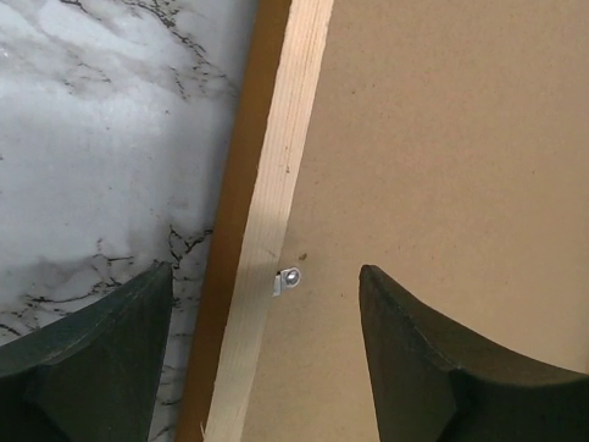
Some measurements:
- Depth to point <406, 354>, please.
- 9.0 cm.
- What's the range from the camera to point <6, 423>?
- 6.0 cm.
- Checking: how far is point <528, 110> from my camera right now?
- 23.0 cm.
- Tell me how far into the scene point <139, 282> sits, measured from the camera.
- 12.5 cm.
